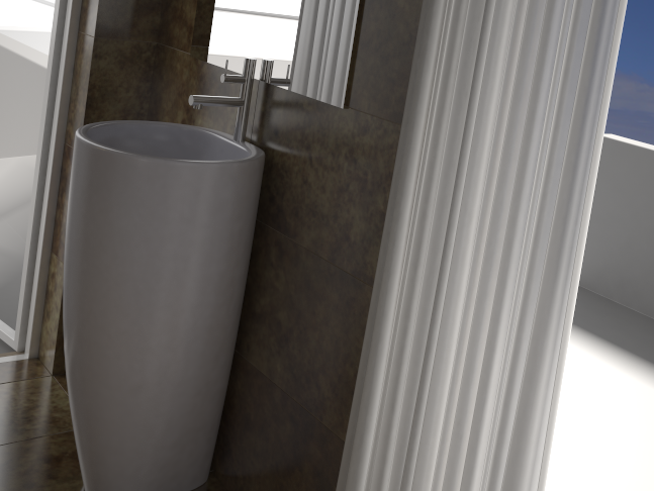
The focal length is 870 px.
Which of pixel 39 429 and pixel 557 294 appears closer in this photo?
pixel 557 294

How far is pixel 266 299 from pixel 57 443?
76 cm

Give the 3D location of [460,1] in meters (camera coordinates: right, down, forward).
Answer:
(0.25, -0.46, 1.59)

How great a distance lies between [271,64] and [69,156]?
35.9 inches

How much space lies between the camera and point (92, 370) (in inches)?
84.9

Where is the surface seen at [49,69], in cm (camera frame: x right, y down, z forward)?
(-88, -56, 279)

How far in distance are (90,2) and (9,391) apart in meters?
1.18

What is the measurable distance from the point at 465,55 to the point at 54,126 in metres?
1.66

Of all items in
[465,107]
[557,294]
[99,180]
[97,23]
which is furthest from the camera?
[97,23]

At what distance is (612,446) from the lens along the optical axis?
303cm

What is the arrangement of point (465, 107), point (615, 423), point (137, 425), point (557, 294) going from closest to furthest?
point (557, 294)
point (465, 107)
point (137, 425)
point (615, 423)

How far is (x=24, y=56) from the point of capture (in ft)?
9.58

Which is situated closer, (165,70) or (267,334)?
(267,334)

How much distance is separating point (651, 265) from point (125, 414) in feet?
9.64

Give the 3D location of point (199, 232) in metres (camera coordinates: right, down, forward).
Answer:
(-0.29, -0.03, 2.04)

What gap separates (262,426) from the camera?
232 cm

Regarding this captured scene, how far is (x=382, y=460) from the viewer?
1.85 meters

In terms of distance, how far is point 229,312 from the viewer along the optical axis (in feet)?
7.26

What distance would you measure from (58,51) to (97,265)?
102cm

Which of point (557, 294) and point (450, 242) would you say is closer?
point (557, 294)

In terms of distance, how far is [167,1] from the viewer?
2.66m

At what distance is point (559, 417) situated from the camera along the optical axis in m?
3.17

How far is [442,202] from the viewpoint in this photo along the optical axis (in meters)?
1.66
